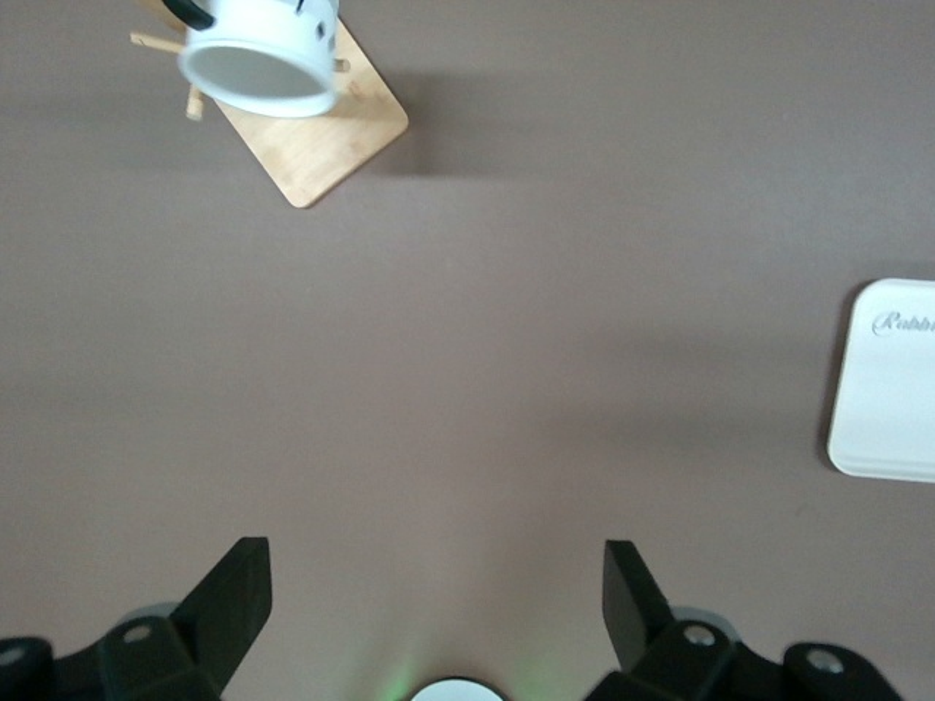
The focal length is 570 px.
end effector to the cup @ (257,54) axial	0.199 metres
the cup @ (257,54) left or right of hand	left
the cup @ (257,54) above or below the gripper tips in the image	above
